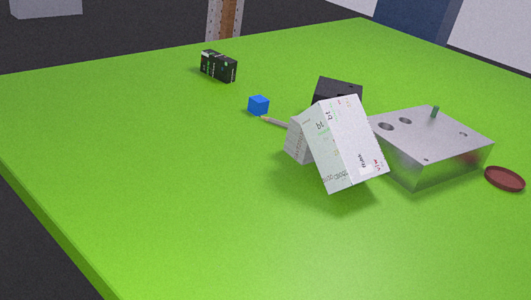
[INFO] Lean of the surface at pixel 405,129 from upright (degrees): 90
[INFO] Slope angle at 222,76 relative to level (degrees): 90
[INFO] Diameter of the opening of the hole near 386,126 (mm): 25
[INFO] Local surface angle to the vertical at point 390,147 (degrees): 1
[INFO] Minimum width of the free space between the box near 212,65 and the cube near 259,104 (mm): 94
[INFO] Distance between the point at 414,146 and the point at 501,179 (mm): 165
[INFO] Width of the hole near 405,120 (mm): 22
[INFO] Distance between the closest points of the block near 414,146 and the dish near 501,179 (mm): 8
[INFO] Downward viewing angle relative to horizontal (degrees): 31
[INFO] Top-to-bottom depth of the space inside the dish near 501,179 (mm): 7
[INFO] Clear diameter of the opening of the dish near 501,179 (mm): 56
